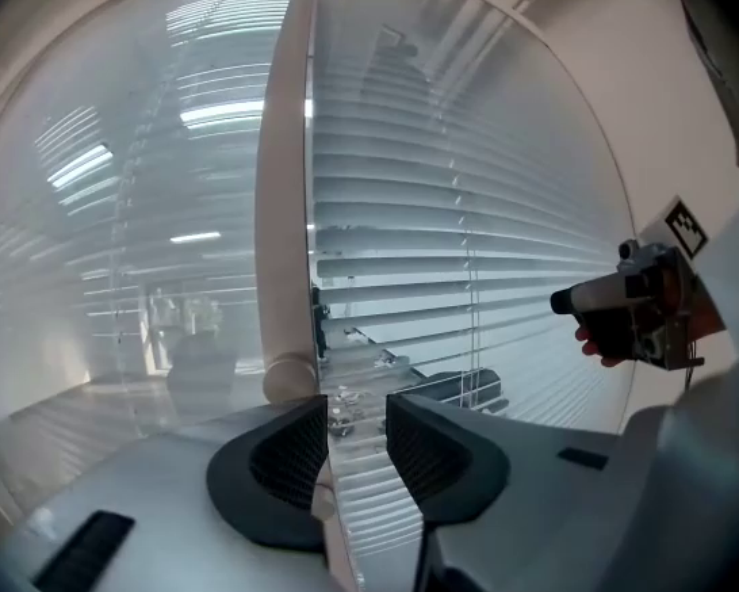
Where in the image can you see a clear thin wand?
[473,297]

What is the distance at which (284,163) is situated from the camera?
0.118 meters

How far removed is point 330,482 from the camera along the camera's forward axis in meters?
0.131

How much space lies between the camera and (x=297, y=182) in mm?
120

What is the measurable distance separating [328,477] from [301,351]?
4.53 inches

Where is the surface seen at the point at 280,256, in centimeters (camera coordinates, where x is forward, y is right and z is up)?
(11.7, -5.4, 2.4)

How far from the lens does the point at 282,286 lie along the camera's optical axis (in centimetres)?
11.8

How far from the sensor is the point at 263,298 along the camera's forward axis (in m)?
0.115

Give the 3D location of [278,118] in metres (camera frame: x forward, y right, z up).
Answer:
(0.117, -0.066, 0.135)

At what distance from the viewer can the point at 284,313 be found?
0.388 ft

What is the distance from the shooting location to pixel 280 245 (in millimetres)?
117

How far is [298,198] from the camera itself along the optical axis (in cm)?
12.0
